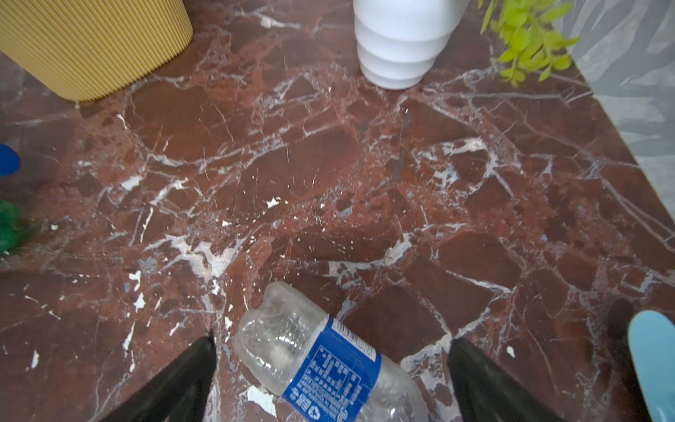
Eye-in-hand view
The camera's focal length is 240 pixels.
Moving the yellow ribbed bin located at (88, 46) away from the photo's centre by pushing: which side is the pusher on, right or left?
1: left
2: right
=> 2
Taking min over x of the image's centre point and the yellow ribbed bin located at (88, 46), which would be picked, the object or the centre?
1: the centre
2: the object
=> 2
